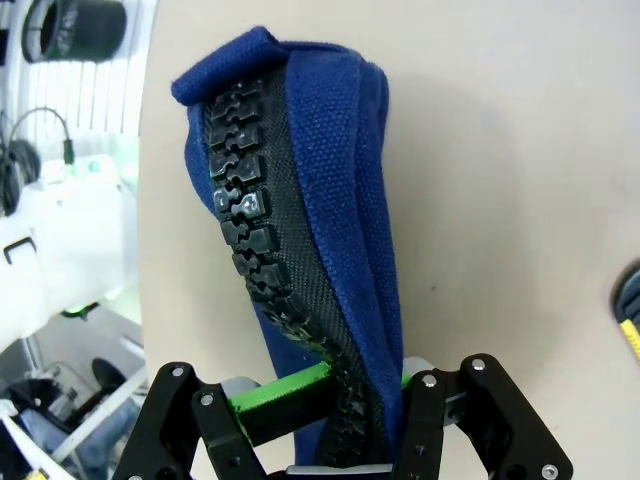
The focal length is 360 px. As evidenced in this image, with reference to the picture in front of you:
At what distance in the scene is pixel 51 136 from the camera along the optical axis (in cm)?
38.3

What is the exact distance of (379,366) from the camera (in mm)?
91

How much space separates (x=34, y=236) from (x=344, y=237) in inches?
12.34

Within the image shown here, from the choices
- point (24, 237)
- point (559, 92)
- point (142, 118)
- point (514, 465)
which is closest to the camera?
point (514, 465)

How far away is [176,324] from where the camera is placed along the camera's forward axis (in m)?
0.228

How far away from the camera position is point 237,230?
8.5 cm

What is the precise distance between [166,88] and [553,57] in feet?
0.630

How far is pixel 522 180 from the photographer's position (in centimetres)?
14.1

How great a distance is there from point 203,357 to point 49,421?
1.551 m

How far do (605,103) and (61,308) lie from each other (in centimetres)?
44.1

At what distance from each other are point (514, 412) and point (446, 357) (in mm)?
96

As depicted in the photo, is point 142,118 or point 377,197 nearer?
point 377,197

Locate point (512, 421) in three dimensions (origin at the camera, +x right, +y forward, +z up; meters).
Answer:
(0.052, 0.081, -0.047)

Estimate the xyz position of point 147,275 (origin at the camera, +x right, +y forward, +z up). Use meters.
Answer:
(-0.114, 0.222, -0.019)

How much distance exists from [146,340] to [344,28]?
9.46 inches

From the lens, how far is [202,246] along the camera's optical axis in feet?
0.656

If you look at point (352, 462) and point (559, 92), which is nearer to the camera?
point (352, 462)

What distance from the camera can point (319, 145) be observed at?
0.078 metres

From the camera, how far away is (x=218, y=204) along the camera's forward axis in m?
0.086

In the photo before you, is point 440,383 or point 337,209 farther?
point 440,383

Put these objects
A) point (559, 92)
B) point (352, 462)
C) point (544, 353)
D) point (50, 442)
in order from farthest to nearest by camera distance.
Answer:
point (50, 442)
point (544, 353)
point (559, 92)
point (352, 462)

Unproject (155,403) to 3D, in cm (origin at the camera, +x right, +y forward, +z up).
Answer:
(-5.0, 9.6, -4.7)

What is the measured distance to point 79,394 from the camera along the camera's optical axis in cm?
162.6
